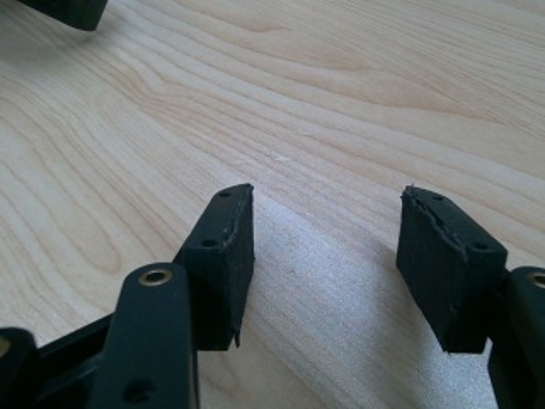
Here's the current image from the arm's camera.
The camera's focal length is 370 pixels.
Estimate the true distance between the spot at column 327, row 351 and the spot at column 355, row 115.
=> 9.1 cm
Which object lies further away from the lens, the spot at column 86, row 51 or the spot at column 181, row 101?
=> The spot at column 86, row 51
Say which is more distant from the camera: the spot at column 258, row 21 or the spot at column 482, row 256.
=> The spot at column 258, row 21
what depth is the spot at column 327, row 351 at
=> 9.3 cm
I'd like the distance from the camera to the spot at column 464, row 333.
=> 6.7 cm
